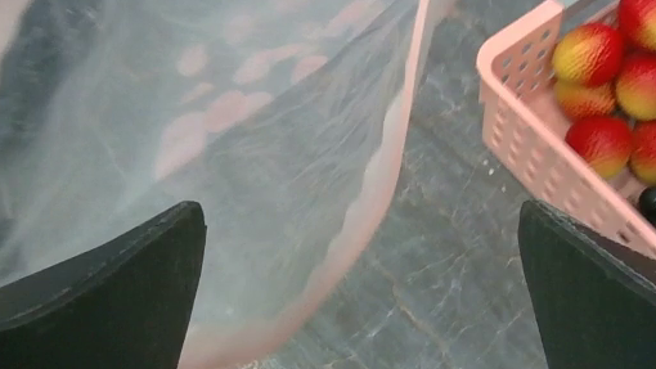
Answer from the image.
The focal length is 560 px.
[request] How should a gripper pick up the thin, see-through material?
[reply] Pinch an edge gently and lift slowly.
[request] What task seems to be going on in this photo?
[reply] Possibly handling a sheer cloth or sheet.
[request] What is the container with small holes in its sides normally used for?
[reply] It is normally used for holding and carrying small items.
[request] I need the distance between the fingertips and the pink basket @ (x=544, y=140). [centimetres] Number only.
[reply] 15.5
